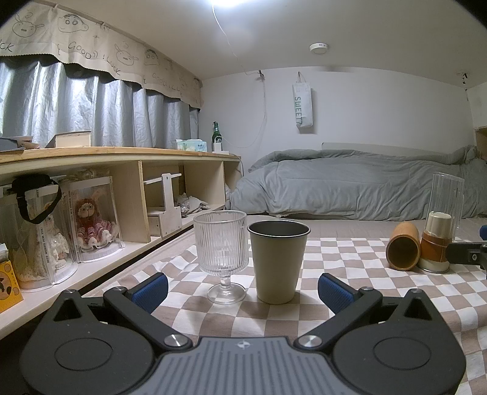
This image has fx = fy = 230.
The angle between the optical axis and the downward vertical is 82 deg.
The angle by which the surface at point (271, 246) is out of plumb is 7 deg.
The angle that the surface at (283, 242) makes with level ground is 82 deg.
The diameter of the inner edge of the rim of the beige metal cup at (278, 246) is 3 in.
